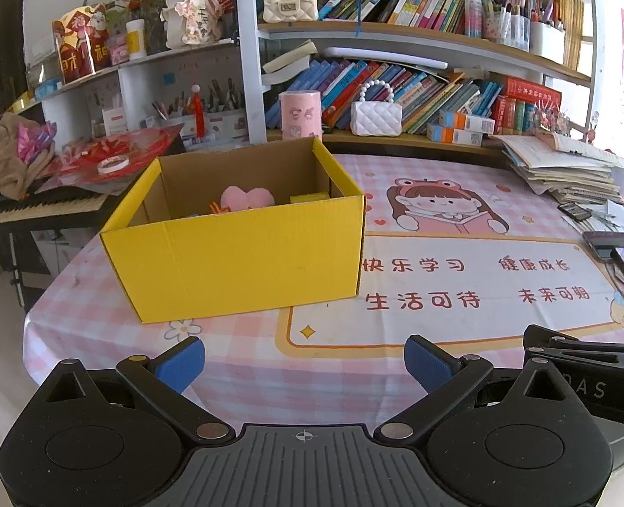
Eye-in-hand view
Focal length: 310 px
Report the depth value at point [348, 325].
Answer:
Somewhere near 303 mm.
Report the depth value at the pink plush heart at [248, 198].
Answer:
Somewhere near 427 mm.
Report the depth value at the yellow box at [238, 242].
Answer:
Somewhere near 265 mm.
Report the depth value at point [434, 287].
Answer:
Somewhere near 344 mm.
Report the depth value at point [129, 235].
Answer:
Somewhere near 238 mm.
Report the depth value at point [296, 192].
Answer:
Somewhere near 469 mm.
